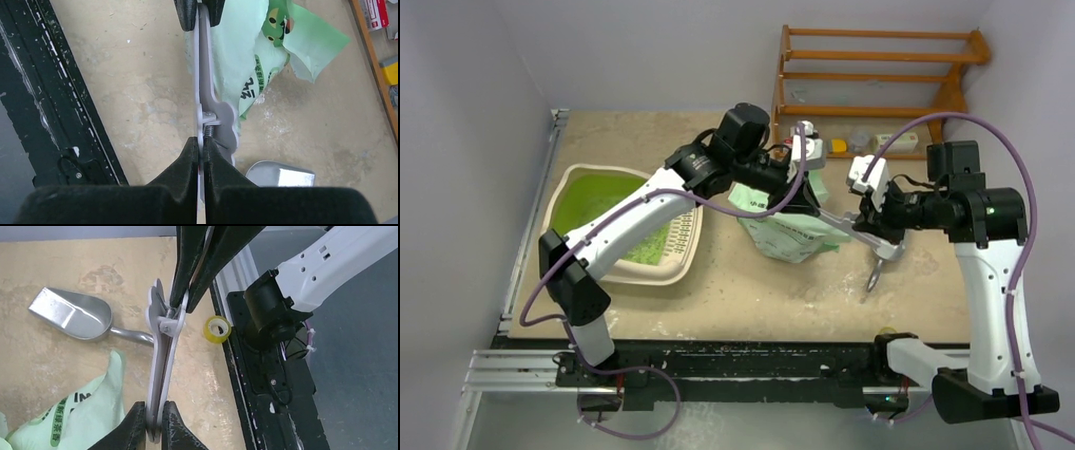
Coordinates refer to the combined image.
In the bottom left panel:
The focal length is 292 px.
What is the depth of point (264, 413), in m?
0.471
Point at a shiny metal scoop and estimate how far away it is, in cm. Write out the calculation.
Pixel: (75, 316)
Edge pixels: (86, 340), (97, 298)
Size in the image = sqrt((97 - 86)**2 + (340 - 298)**2) = 43 px
Physical size ~ 7.2 cm
Distance = focal length * physical size / size in the image = 292 * 7.2 / 43 = 48.9 cm
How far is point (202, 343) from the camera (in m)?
0.515
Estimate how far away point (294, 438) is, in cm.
45.7
